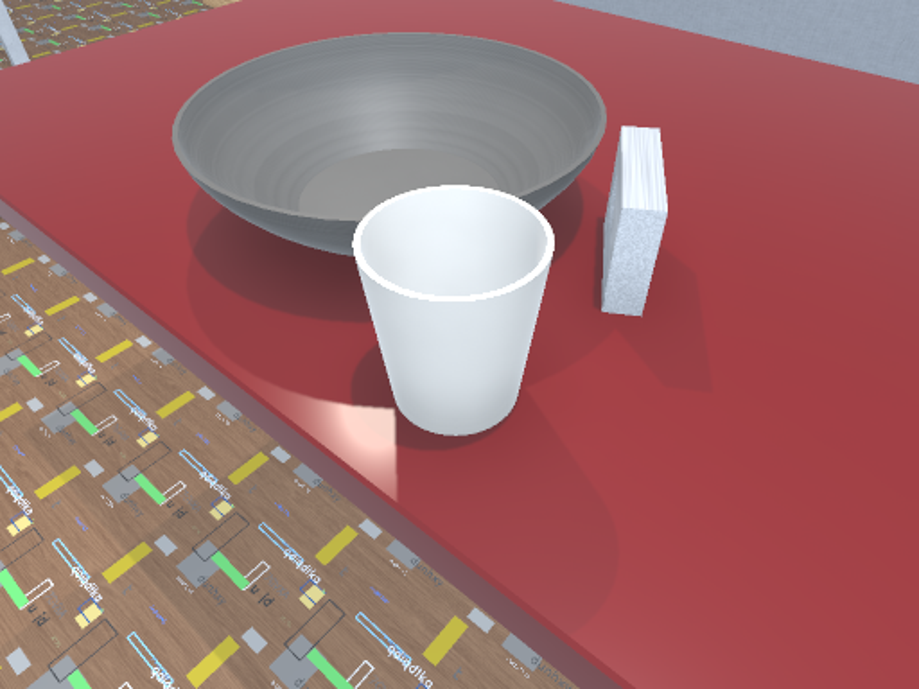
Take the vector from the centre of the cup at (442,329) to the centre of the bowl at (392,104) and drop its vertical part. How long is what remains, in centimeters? 17.0
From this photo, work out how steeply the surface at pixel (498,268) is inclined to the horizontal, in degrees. 84
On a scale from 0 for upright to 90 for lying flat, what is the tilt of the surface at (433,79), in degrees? 41
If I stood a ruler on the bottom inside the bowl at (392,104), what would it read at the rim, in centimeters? 6.2
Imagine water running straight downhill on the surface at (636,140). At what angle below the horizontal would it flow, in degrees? 0
